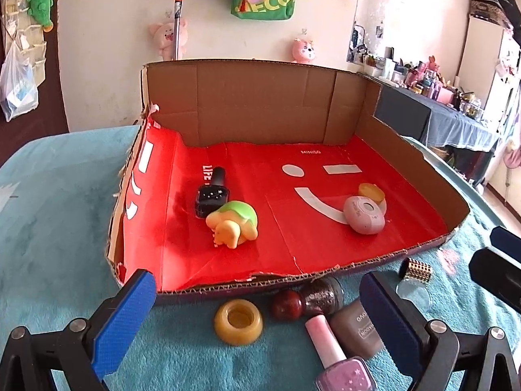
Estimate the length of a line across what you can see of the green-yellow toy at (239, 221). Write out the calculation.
Physical size ≈ 4.2 cm
Endpoints: (214, 232), (256, 214)
Apparent size = sqrt((256 - 214)^2 + (232 - 214)^2) = 46 px
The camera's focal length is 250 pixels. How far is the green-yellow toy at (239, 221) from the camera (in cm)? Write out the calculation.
Depth = focal length * physical size / apparent size = 250 * 4.2 / 46 = 22.8 cm
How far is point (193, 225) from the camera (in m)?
0.244
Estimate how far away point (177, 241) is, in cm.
21.5
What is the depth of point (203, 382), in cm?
13.4
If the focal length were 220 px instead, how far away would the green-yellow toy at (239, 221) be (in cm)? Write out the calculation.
Depth = focal length * physical size / apparent size = 220 * 4.2 / 46 = 20.1 cm
